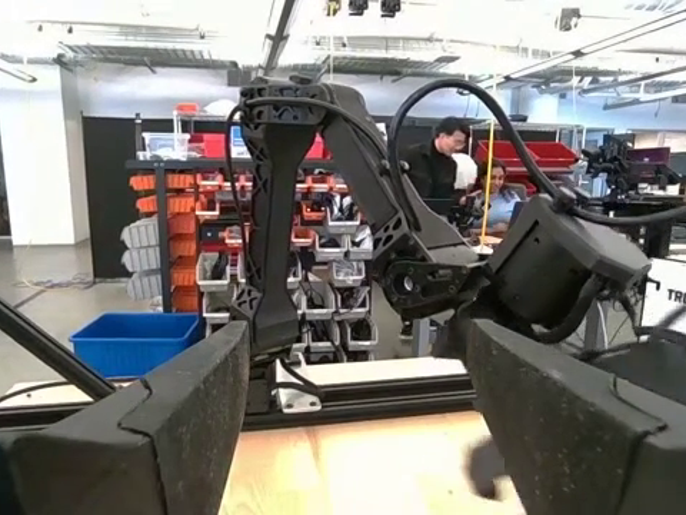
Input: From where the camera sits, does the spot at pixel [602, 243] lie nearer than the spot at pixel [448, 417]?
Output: yep
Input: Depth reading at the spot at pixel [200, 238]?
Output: 2.231 m
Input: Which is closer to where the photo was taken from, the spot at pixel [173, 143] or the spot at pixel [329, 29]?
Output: the spot at pixel [173, 143]
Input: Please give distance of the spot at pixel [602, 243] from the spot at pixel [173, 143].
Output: 2.646 m
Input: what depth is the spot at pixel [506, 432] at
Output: 0.090 m
